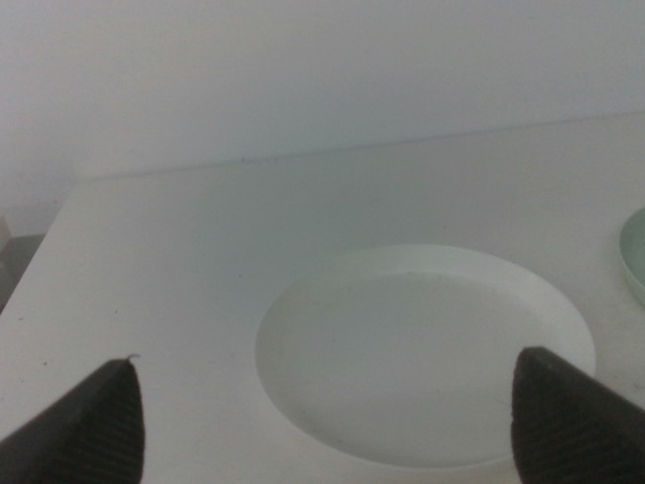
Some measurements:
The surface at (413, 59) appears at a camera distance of 578 millimetres.
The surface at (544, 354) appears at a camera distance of 114 millimetres.
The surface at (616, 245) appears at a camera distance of 423 millimetres.
